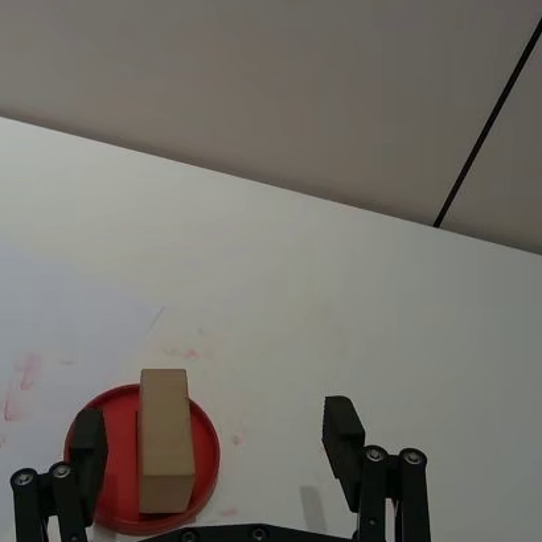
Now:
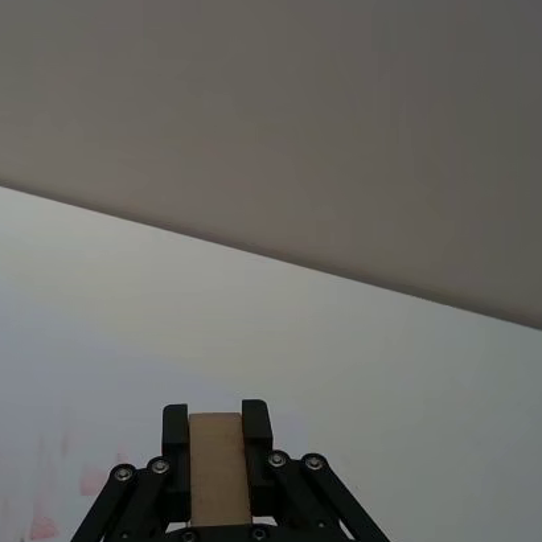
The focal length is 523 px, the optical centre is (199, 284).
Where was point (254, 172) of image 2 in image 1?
[121, 57]
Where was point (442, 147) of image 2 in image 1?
[301, 28]
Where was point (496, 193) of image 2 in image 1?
[352, 78]
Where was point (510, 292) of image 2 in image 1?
[368, 181]
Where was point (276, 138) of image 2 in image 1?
[140, 18]
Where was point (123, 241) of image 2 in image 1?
out of view
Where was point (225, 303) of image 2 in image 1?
[92, 193]
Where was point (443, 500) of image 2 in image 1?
[285, 362]
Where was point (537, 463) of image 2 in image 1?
[373, 328]
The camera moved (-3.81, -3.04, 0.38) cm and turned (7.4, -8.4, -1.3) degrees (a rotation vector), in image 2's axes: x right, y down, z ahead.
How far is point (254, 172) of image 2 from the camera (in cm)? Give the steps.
In image 1: (121, 57)
Lens distortion: small
Corrected for the turn = (121, 57) rotated by (-7.4, 8.4, 1.3) degrees = (204, 135)
Shift in x = 204 − 254 = -50 px
Pixels from centre = 204 − 199 = 5 px
Depth = (focal length × move right − pixels from centre × move ahead) / shift = (523 × (-3.81) − 5 × 0.38) / (-50) = (-1992.63 − 1.9) / (-50) = -1994.53 / (-50) = 39.9 cm
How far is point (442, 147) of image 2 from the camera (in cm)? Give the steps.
In image 1: (301, 28)
Lens distortion: small
Corrected for the turn = (301, 28) rotated by (-7.4, 8.4, 1.3) degrees = (381, 102)
Shift in x = 381 − 442 = -61 px
Pixels from centre = 381 − 199 = 182 px
Depth = (focal length × move right − pixels from centre × move ahead) / shift = (523 × (-3.81) − 182 × 0.38) / (-61) = (-1992.63 − 69.16) / (-61) = -2061.79 / (-61) = 33.8 cm
